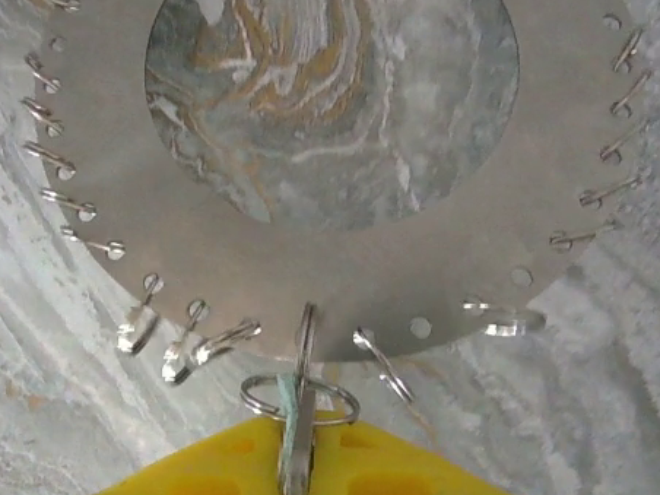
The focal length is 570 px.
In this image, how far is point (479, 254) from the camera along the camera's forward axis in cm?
13.9

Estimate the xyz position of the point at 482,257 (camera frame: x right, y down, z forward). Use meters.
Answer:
(0.036, 0.002, 0.139)

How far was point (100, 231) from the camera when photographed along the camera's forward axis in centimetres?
13.9

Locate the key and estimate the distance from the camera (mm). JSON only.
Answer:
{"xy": [292, 443], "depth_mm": 79}

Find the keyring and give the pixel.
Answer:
[330, 275]

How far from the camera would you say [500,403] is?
155mm

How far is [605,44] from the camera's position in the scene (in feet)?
0.472

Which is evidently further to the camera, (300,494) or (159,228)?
(159,228)

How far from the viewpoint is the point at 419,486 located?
2.81 inches

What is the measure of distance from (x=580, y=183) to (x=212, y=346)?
0.097m

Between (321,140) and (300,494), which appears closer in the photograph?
(300,494)

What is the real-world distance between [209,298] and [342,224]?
0.041 metres

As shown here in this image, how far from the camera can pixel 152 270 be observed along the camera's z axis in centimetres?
13.7

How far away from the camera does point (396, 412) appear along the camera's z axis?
0.509ft

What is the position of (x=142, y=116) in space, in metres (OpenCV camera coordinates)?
(-0.048, -0.034, 0.143)

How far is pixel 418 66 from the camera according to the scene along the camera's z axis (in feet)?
0.499

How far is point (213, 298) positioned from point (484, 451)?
0.083 meters
